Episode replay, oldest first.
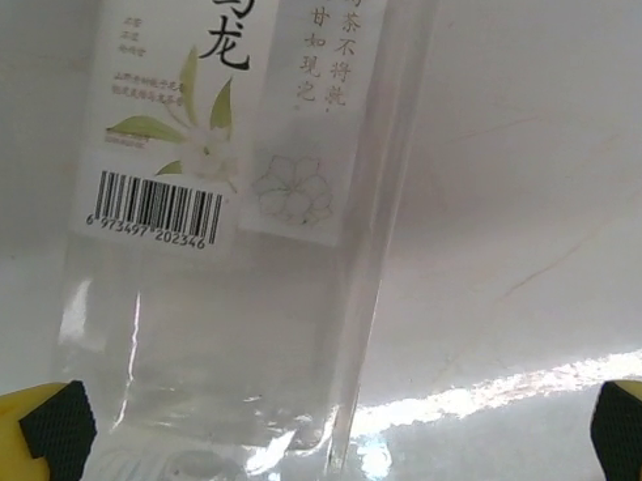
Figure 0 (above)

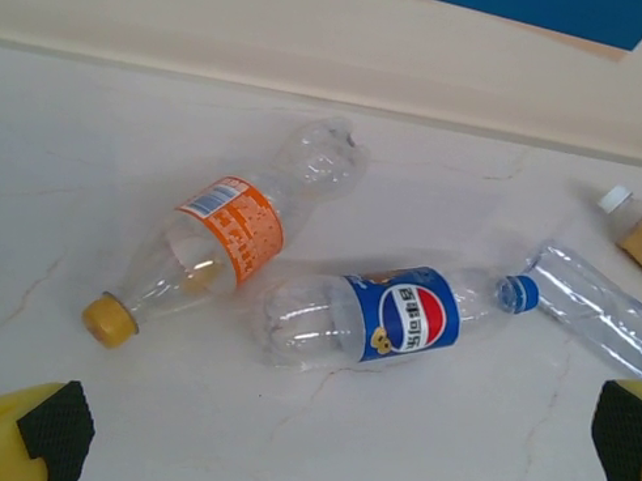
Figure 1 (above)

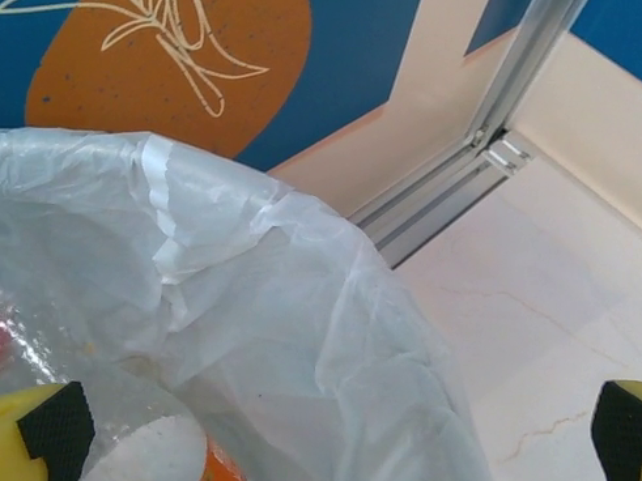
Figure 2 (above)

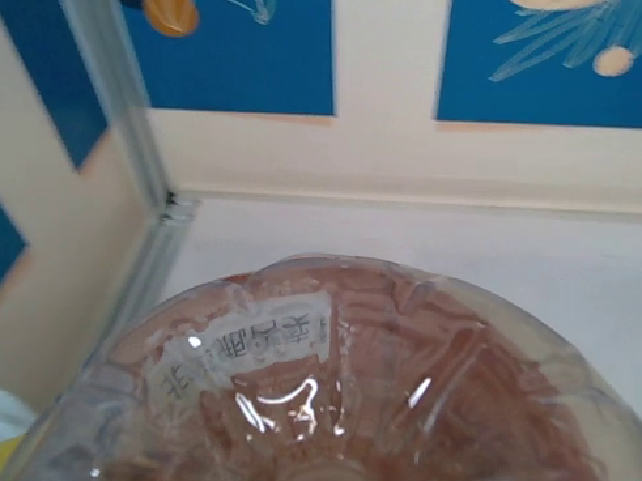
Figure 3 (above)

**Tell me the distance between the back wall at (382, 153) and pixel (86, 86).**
About 37.3 centimetres

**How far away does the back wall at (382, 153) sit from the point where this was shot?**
About 68.7 centimetres

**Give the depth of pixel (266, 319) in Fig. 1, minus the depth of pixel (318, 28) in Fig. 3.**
-22.7 centimetres

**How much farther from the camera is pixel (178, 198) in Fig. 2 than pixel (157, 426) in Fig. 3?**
10.9 centimetres

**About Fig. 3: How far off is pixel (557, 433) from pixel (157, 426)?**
About 5.6 centimetres

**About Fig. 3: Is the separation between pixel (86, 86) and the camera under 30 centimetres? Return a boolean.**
False

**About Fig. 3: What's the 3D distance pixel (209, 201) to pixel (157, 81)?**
About 18.1 centimetres

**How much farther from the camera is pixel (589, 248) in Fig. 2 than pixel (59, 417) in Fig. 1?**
45.5 centimetres

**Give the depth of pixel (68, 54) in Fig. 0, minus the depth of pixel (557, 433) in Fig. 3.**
7.1 centimetres

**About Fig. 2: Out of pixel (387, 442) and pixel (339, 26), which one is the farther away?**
Pixel (339, 26)

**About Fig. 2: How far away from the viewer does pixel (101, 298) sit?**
About 23.1 centimetres

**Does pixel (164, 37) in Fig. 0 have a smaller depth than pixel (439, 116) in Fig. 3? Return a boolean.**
True

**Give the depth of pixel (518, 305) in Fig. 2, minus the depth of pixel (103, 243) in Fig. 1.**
11.2 centimetres

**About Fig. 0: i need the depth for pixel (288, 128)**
About 14.6 centimetres

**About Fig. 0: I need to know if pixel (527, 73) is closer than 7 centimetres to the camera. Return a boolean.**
False

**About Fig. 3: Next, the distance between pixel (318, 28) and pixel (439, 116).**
About 18.6 centimetres

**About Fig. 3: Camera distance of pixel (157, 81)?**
About 64.7 centimetres

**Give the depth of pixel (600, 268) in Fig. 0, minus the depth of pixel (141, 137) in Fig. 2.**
-2.8 centimetres

